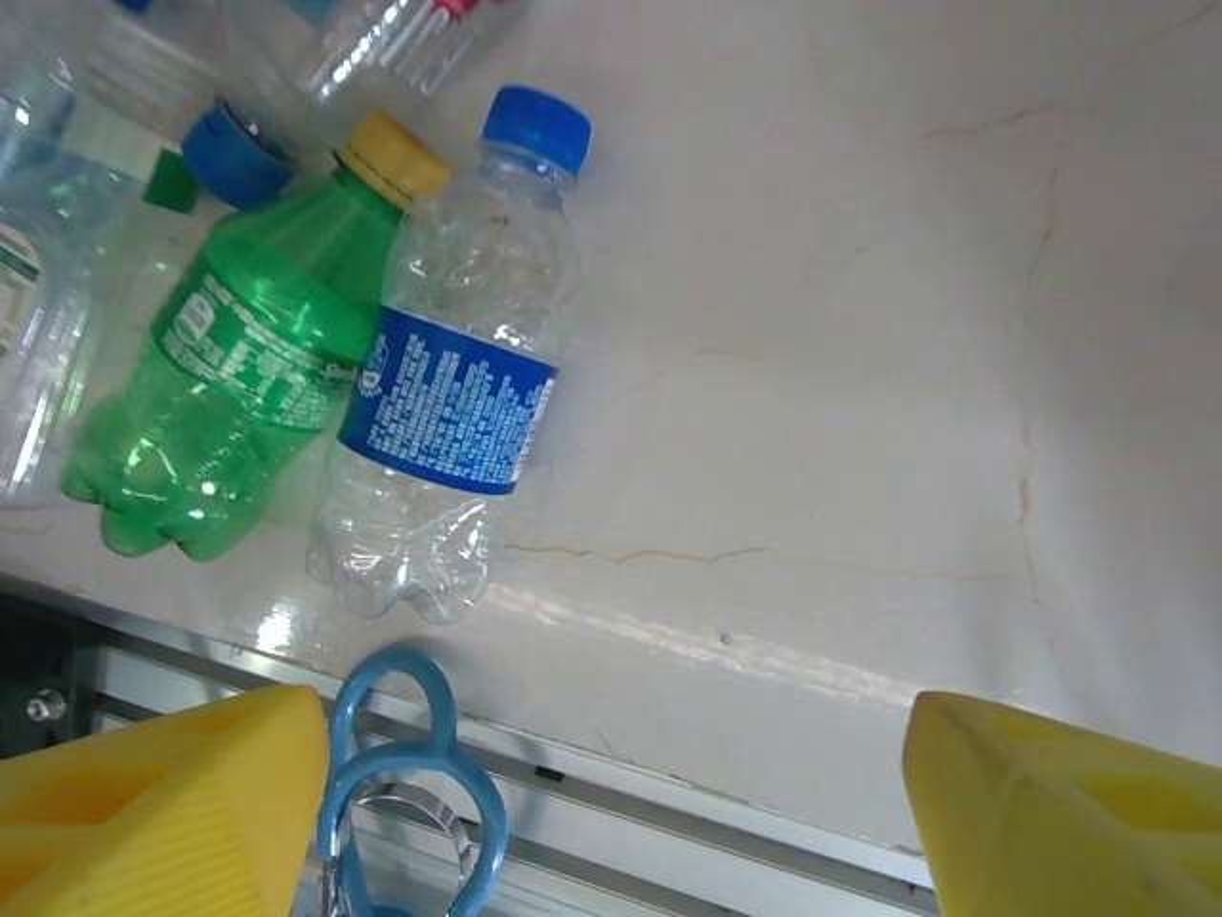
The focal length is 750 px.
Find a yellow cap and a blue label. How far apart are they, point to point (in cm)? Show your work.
Yellow cap: at (384, 151), depth ≈ 21.3 cm
Blue label: at (447, 405), depth ≈ 20.2 cm
Offset across the image ≈ 7.6 cm
Depth offset = 21.3 − 20.2 = 1.1 cm
Total distance = √(offset across the image² + depth offset²) = √(7.6² + 1.1²) = 7.7 cm
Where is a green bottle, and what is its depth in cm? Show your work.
Pixel: (252, 354)
Edges: (120, 553), (402, 130)
Size in the image = √((402 − 120)² + (553 − 130)²) = 508 px
True size ≈ 15.8 cm
Distance = focal length × true size / size in the image = 750 × 15.8 / 508 = 23.3 cm
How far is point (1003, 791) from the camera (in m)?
0.07
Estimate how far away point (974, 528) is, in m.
0.22
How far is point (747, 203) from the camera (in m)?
0.23
